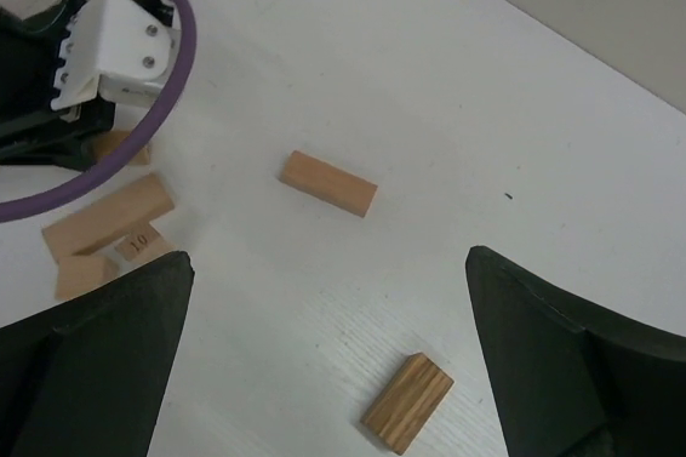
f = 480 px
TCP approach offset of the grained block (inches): 0.6
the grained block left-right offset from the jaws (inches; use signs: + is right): 1.8
